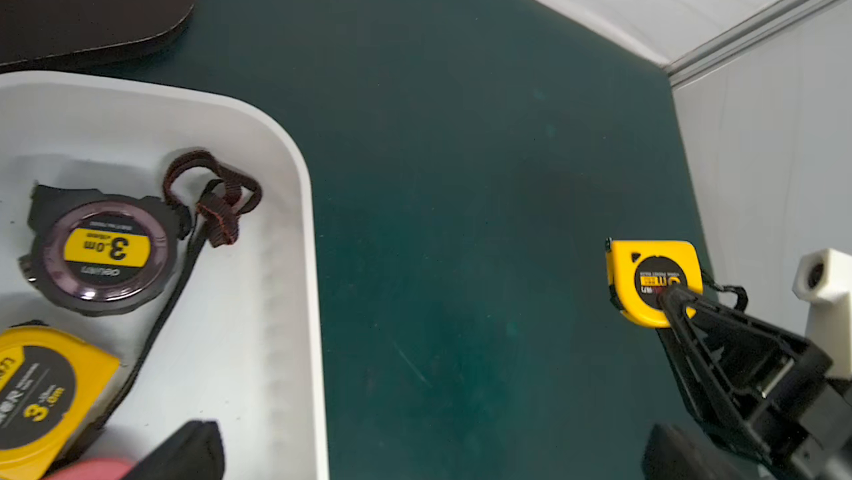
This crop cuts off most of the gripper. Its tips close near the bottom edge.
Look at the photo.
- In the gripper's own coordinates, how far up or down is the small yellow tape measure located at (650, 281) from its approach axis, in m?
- Down: 0.091 m.
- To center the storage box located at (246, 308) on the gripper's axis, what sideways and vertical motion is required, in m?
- Left: 0.118 m, then down: 0.094 m.
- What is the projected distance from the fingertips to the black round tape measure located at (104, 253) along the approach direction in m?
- 0.122 m.
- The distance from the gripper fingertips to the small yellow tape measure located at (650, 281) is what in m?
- 0.245 m.
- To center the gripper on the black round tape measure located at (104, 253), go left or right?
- Left.
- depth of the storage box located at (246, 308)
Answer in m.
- 0.278 m.
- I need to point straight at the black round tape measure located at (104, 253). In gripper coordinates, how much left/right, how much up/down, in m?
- Left: 0.162 m, then down: 0.033 m.
